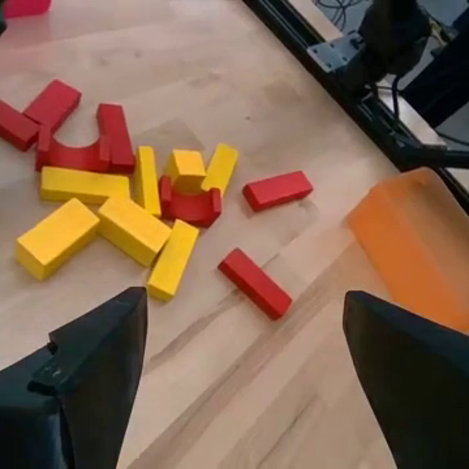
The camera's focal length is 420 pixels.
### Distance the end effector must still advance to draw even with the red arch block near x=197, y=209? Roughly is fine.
approximately 30 cm

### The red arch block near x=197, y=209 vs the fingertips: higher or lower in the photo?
higher

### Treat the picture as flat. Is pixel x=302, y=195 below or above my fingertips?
above

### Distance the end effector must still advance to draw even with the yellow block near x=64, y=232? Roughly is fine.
approximately 21 cm

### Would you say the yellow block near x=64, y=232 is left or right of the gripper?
left

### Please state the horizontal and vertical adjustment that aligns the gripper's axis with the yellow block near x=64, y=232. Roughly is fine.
left by 12 cm, down by 5 cm

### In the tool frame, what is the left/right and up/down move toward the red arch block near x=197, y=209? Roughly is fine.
left by 2 cm, down by 6 cm

